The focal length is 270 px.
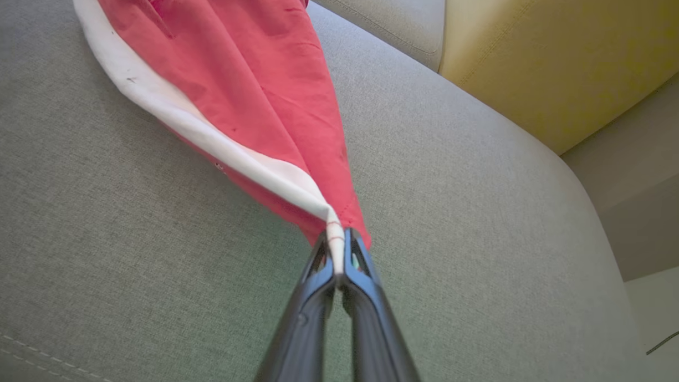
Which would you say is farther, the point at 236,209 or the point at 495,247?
the point at 495,247

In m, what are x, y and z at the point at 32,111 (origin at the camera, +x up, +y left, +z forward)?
(0.053, 0.203, 0.172)

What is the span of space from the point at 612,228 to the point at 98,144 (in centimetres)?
72.4

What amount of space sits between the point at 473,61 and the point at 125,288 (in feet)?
2.010

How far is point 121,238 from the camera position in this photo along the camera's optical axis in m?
0.157

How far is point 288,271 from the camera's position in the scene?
0.605 feet

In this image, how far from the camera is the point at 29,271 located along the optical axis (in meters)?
0.135

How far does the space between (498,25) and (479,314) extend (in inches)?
19.46

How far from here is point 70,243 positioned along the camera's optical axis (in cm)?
14.7

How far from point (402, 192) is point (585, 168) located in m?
0.494

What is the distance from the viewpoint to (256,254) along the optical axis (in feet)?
0.596

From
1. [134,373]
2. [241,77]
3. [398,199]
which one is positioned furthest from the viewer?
[398,199]

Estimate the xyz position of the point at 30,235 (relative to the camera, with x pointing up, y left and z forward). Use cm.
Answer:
(-2.5, 17.4, 14.1)

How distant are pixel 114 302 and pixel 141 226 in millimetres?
46

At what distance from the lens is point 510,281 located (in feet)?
0.868

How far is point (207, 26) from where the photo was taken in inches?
7.83

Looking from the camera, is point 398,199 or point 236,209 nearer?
point 236,209

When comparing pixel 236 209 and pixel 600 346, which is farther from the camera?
pixel 600 346

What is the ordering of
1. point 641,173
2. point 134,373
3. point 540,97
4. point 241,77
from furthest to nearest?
1. point 540,97
2. point 641,173
3. point 241,77
4. point 134,373

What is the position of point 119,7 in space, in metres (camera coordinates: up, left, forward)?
(0.133, 0.159, 0.196)

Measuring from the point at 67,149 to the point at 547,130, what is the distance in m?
0.716

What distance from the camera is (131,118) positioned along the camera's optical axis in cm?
19.7

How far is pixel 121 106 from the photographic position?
0.653 ft
